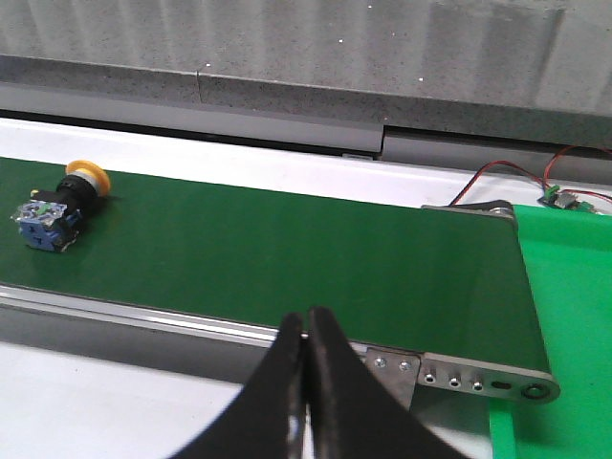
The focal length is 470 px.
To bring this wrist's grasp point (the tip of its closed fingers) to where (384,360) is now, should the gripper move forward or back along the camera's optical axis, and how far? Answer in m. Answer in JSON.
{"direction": "forward", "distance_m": 0.183}

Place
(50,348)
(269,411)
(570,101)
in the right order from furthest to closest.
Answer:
1. (570,101)
2. (50,348)
3. (269,411)

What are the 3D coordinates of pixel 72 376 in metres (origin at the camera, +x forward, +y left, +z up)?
(0.353, 0.171, -0.117)

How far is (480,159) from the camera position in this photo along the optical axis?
57.5cm

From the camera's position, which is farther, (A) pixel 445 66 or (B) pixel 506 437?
(A) pixel 445 66

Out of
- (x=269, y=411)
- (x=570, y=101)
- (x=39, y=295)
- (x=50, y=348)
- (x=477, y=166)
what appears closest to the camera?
(x=269, y=411)

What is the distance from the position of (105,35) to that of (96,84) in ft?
0.375

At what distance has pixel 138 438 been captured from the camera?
1.043ft

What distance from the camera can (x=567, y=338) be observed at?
15.14 inches

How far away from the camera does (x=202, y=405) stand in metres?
0.337

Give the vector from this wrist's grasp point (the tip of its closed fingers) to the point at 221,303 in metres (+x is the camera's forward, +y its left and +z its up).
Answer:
(0.206, 0.059, -0.026)

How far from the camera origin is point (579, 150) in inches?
21.57

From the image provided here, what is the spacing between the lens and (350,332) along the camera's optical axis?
305mm

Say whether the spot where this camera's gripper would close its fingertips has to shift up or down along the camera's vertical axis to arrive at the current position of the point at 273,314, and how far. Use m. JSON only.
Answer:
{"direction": "down", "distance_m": 0.032}

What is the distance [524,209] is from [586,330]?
128mm

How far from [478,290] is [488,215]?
0.291 ft

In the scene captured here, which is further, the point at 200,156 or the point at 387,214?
the point at 200,156

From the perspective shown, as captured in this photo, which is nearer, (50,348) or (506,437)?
(506,437)

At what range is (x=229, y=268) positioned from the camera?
348 millimetres

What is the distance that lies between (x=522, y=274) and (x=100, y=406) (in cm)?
31.7

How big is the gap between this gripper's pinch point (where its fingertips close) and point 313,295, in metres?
0.214

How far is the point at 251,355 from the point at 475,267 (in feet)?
0.577

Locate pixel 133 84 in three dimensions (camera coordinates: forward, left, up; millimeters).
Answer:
(582, 208, 164)

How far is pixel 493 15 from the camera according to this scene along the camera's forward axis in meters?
0.782

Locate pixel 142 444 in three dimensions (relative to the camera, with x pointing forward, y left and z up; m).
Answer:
(0.315, 0.106, -0.150)

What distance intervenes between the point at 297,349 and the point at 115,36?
684 mm

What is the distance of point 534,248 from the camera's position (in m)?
0.468
